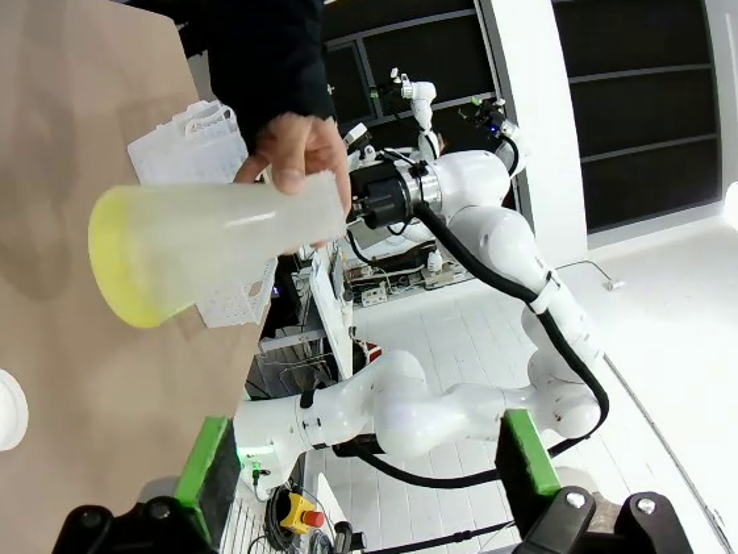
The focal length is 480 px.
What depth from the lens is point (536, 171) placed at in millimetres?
4314

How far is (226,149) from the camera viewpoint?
565 mm

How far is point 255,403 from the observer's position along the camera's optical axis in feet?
2.919

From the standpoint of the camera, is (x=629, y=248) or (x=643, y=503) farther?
(x=629, y=248)

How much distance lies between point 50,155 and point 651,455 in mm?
3271

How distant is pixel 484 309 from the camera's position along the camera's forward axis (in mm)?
4486

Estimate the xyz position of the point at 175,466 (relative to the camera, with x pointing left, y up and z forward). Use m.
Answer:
(0.201, -0.196, 0.440)

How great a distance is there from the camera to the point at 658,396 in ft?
9.518

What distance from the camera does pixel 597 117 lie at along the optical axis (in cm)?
426.7

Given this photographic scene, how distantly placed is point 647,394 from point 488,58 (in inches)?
125.86

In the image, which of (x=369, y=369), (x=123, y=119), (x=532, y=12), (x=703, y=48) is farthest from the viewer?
(x=703, y=48)

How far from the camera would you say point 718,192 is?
4.758 m

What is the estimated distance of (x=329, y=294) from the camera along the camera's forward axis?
2.130 meters

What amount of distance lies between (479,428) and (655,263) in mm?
4381

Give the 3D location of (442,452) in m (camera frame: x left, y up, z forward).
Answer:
(-0.523, -1.234, 3.187)

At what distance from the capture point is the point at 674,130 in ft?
14.323

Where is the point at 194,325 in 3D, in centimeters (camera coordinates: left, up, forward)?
(22.7, -6.2, 58.8)

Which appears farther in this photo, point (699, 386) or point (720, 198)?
point (720, 198)

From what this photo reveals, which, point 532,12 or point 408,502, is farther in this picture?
point 532,12

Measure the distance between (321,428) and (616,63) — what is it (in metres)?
4.749

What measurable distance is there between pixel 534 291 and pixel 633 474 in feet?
8.506

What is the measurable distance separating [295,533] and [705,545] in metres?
2.391

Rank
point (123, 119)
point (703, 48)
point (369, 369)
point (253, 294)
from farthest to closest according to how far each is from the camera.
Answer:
point (703, 48) > point (369, 369) > point (253, 294) > point (123, 119)
